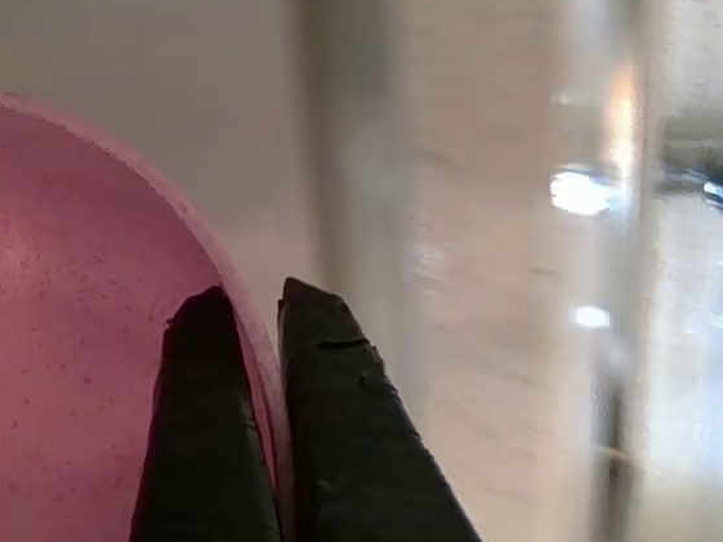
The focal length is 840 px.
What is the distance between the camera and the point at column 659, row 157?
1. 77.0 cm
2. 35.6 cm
1. 77.0 cm
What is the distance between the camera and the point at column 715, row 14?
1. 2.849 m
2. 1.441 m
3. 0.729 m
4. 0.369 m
3. 0.729 m
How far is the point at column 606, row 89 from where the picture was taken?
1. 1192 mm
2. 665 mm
2. 665 mm
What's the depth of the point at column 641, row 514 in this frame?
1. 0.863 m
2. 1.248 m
1. 0.863 m
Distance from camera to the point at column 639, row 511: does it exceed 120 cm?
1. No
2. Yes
1. No
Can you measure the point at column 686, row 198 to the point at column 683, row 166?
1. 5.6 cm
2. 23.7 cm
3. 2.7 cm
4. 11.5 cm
3. 2.7 cm
